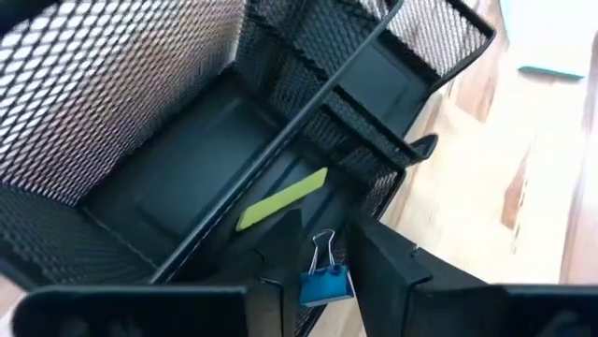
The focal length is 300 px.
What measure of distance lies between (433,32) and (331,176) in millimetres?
114

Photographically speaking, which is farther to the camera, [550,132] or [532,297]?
[550,132]

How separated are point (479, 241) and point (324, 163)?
0.383 feet

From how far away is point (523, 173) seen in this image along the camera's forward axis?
0.225 metres

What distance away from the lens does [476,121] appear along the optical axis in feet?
0.736

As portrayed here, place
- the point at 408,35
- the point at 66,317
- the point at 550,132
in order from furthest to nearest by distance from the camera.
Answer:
1. the point at 550,132
2. the point at 408,35
3. the point at 66,317

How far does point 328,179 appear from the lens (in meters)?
0.172

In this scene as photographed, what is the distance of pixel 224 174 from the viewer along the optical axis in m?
0.156

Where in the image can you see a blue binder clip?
[326, 283]

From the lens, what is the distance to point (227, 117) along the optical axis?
165mm

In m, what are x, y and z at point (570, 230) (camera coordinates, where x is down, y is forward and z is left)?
(0.044, 0.223, -0.200)

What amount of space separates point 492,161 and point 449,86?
6.3 centimetres

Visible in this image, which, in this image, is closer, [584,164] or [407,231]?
[407,231]

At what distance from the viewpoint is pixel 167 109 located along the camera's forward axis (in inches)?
5.98

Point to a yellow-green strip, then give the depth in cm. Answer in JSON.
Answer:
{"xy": [279, 198], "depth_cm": 15.6}

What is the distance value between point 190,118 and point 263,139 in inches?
1.56

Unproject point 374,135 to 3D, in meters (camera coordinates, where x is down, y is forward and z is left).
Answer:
(-0.017, 0.144, -0.035)

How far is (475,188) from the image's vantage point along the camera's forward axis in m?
0.206

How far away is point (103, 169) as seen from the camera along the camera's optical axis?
13.9cm
